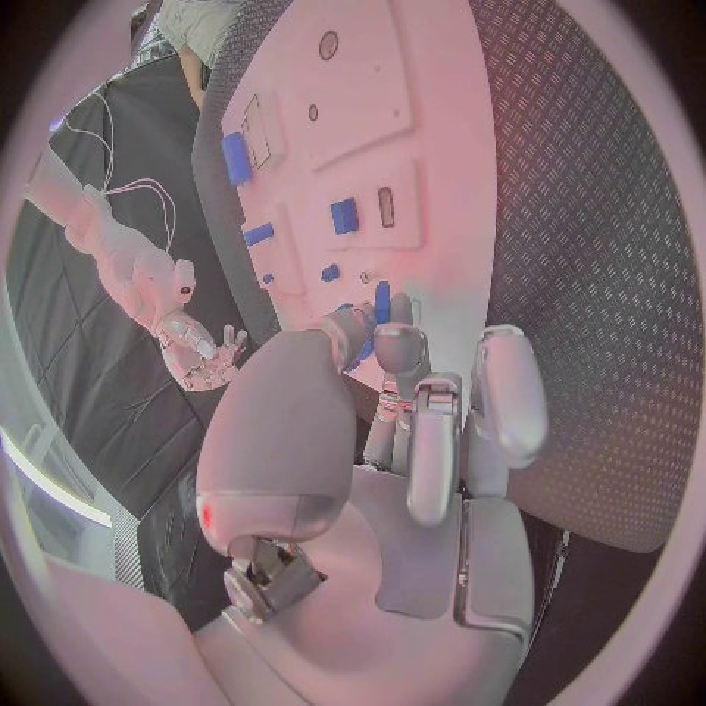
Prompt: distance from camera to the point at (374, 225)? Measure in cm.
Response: ~14.6 cm

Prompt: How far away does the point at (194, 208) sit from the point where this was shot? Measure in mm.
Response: ~694 mm

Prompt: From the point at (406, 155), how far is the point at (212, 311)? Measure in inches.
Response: ~45.5 in

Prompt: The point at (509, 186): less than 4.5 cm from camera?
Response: no

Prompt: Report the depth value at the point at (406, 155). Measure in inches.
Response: ~4.2 in

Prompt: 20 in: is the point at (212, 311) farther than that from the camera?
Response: yes

